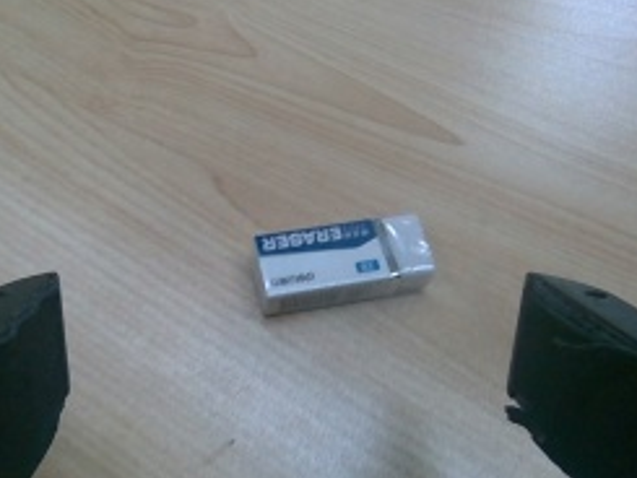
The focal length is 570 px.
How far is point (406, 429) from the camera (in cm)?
13.1
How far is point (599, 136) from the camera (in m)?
0.17
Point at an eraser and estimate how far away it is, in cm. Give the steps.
Position in the image: (341, 263)
Edges: (259, 275), (431, 249)
Size in the image = √((431 − 259)² + (275 − 249)²) = 174 px
True size ≈ 4.4 cm
Depth = focal length × true size ÷ size in the image = 570 × 4.4 ÷ 174 = 14.4 cm
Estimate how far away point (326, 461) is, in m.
0.13
